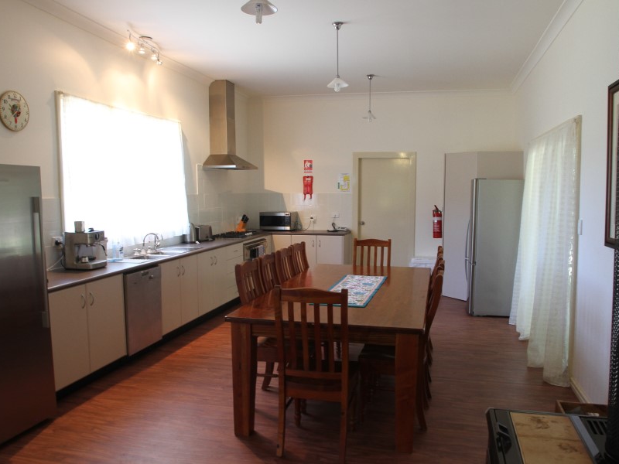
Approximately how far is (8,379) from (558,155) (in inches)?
164

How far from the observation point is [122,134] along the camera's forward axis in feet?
15.1

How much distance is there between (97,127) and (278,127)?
11.5 feet

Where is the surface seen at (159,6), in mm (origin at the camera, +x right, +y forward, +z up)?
(-1164, 3706, 1754)

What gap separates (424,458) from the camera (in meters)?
2.62

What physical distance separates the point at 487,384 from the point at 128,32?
4298 millimetres

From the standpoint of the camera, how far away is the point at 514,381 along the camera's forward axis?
370 centimetres

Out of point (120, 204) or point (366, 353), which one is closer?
point (366, 353)

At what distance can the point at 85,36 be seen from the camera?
4104 mm

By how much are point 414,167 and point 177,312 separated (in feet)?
13.3

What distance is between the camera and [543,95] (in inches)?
185

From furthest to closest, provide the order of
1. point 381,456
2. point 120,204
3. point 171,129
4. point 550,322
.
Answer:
point 171,129 > point 120,204 > point 550,322 > point 381,456

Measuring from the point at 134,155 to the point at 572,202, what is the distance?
3972 millimetres

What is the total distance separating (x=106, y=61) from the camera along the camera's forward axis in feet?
14.3

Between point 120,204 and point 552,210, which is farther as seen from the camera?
point 120,204

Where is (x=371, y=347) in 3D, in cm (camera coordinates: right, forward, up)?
(41, 314, -77)

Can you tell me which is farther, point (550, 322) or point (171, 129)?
point (171, 129)

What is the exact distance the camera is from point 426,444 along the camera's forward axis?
9.10 ft

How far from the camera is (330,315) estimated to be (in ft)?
8.07

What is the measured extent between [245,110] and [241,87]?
2.11ft

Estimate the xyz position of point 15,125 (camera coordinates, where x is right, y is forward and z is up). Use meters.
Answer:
(-2.14, 3.47, 0.77)

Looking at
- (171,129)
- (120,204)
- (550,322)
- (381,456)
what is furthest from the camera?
(171,129)

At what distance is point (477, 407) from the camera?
3.24 meters
